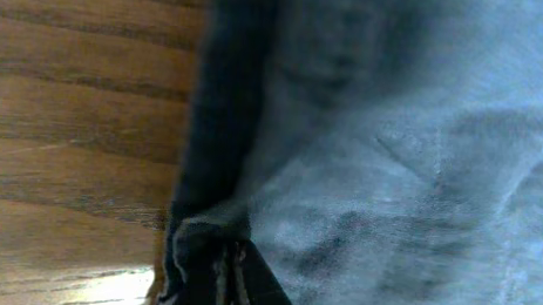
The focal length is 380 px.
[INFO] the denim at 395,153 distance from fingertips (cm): 5.2
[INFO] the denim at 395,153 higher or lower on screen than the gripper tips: higher
